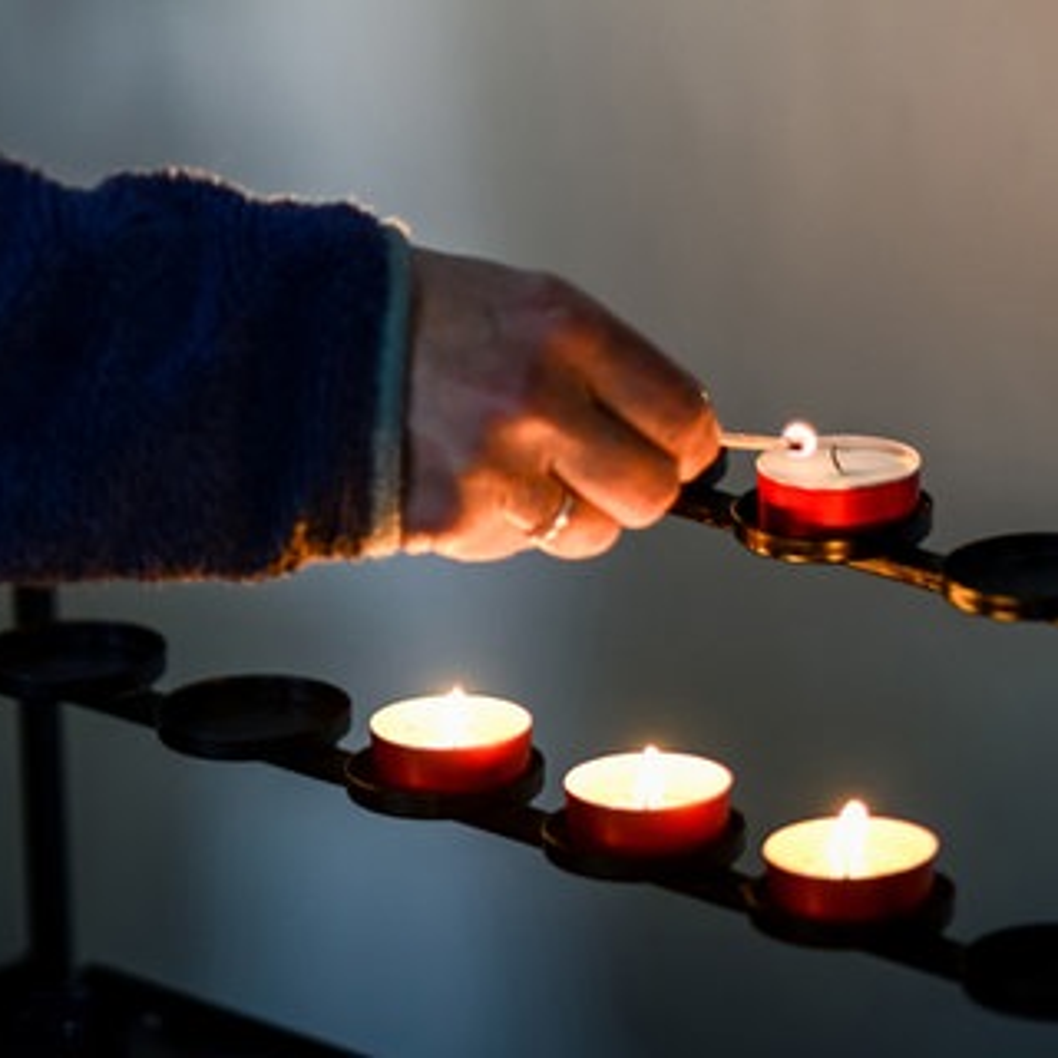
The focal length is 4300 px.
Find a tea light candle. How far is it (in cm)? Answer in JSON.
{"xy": [851, 867], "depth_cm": 97.1}
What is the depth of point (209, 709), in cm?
108.0
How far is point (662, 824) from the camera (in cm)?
99.2
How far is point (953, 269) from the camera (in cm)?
117.4
